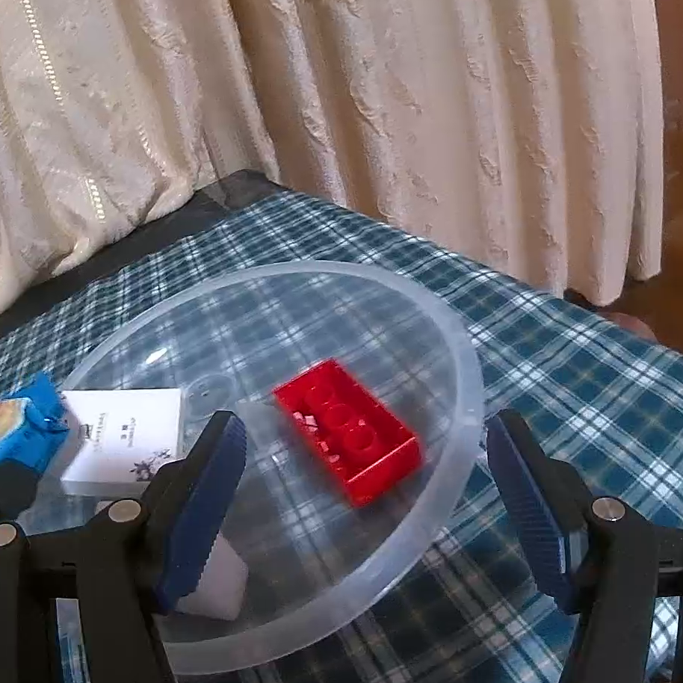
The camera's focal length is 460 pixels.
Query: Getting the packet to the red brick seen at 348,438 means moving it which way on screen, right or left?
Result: right
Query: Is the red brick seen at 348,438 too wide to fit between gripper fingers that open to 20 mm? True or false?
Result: true
